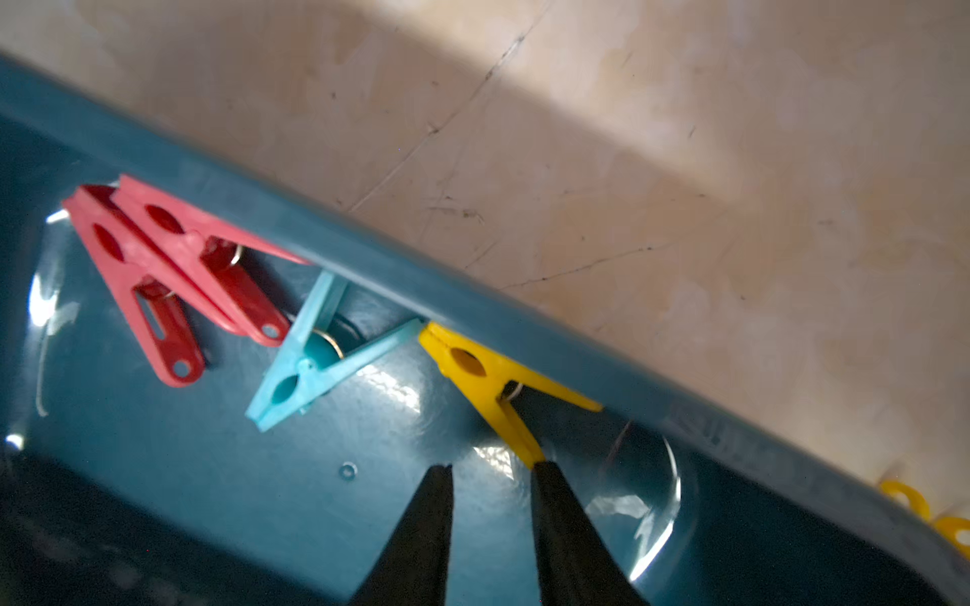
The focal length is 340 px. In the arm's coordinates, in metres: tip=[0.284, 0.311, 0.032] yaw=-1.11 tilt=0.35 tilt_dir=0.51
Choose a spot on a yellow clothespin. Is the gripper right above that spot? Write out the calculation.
Yellow clothespin: at (493, 384)
Where the gripper would land: (489, 453)
Offset right in the image ≈ 0.001 m
Offset up in the image ≈ 0.027 m
Image right, in the arm's axes = (cos(yaw), sin(yaw)) = (cos(-1.11), sin(-1.11)) = (0.445, -0.896)
Image up, in the arm's axes = (-sin(yaw), cos(yaw)) = (0.896, 0.445)
Move = offset right × image right + offset up × image up = 0.001 × (0.445, -0.896) + 0.027 × (0.896, 0.445) = (0.025, 0.011) m
Target = tip + move = (0.284, 0.311) + (0.025, 0.011) = (0.309, 0.322) m
Distance to move = √(0.025² + 0.011²) = 0.027 m
Lined up (within 0.02 m)? 0.027 ≥ 0.02, so no
